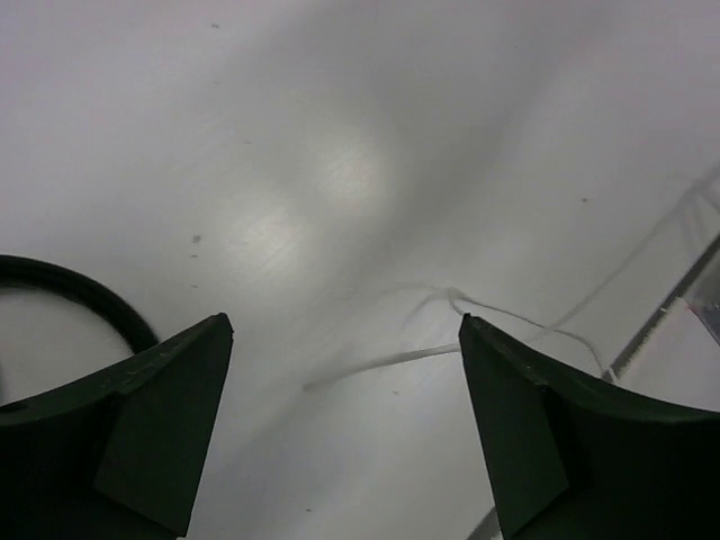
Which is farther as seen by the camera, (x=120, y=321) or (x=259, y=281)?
(x=259, y=281)

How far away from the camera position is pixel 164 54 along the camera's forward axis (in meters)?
0.265

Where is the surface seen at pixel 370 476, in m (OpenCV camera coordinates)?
(0.004, 0.132, 0.282)

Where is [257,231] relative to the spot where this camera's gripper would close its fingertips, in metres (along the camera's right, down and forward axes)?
(-0.060, -0.043, 0.124)

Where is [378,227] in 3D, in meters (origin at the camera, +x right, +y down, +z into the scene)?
(0.010, -0.029, 0.296)

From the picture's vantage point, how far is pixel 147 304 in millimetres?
253

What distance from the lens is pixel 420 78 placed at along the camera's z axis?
31.3 cm

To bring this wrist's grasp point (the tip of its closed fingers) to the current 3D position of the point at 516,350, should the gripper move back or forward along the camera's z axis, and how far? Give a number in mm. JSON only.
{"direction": "back", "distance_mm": 43}

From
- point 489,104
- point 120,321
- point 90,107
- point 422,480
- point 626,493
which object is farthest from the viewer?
point 489,104

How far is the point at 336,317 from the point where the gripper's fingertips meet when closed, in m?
0.136

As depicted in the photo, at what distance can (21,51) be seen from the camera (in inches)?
9.61

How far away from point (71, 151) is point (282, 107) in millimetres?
125

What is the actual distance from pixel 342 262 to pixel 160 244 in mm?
110

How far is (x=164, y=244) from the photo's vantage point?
0.258 m

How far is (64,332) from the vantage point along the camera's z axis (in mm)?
237

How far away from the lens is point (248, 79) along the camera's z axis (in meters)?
0.278

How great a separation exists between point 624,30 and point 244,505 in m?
0.465

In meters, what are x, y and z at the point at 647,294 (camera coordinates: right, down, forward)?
(0.232, 0.019, 0.358)

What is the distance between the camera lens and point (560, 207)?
33.9 cm

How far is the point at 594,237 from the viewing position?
1.137 ft

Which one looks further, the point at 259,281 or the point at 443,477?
the point at 443,477

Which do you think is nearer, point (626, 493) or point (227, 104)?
point (626, 493)

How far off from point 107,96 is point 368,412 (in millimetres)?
248

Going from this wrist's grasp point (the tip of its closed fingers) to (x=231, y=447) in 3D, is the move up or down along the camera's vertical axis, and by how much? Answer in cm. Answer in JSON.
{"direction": "down", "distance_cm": 8.6}

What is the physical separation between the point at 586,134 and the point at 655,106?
8.2cm

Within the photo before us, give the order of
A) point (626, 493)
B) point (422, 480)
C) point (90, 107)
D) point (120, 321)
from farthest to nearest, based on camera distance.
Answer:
point (422, 480)
point (90, 107)
point (120, 321)
point (626, 493)

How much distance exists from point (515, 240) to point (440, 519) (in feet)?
0.661
